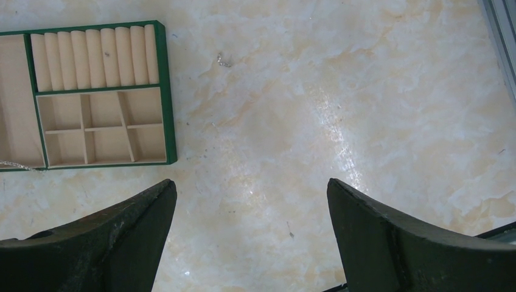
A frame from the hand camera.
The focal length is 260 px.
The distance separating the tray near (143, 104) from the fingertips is 21.4 cm.
